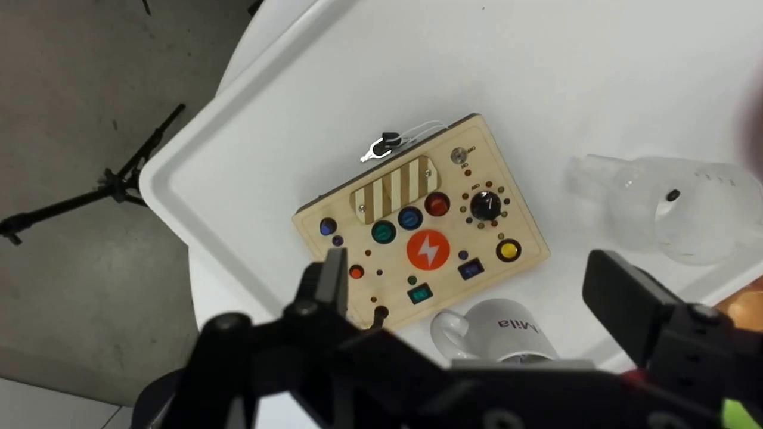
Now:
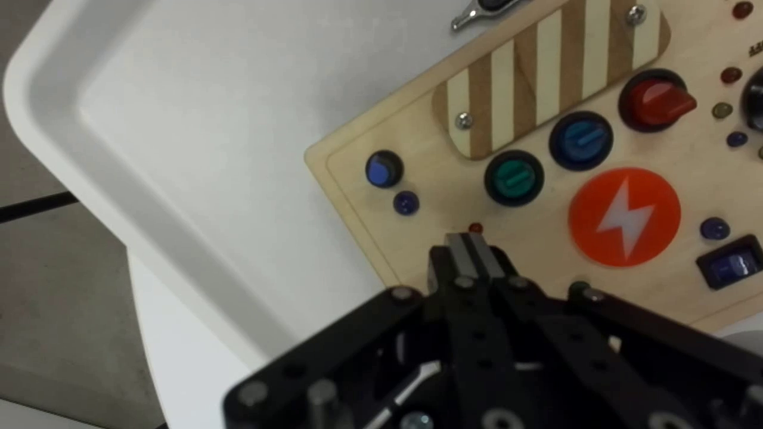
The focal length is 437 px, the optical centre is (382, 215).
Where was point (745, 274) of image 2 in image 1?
[476, 273]
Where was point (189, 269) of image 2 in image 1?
[228, 268]
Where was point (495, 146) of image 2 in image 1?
[375, 219]
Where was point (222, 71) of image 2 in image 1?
[248, 169]
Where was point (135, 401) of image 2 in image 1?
[111, 374]
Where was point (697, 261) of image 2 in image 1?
[458, 268]
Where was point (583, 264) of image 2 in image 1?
[413, 268]
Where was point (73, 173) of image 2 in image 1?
[168, 216]
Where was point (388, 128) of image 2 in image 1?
[330, 208]
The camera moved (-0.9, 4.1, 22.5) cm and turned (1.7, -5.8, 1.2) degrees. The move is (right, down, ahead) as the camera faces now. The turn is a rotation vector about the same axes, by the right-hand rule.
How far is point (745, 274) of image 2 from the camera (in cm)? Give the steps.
In image 1: (476, 273)
Lens distortion: small
With the camera's turn undone = (476, 273) rotated by (-1.7, 5.8, -1.2) degrees = (525, 286)
Shift in x = 525 - 745 = -220 px
Pixels from centre = 525 - 382 = 143 px
Depth = (focal length · move right - pixels from centre · move ahead) / shift = (437 · (-0.9) - 143 · 22.5) / (-220) = (-393.3 - 3217.5) / (-220) = -3610.8 / (-220) = 16.4 cm
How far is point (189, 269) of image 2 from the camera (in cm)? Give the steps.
In image 1: (228, 268)
Lens distortion: small
With the camera's turn undone = (228, 268) rotated by (-1.7, 5.8, -1.2) degrees = (277, 282)
Shift in x = 277 - 189 = 88 px
Pixels from centre = 277 - 382 = -105 px
Depth = (focal length · move right - pixels from centre · move ahead) / shift = (437 · (-0.9) - (-105) · 22.5) / 88 = (-393.3 - (-2362.5)) / 88 = 1969.2 / 88 = 22.4 cm
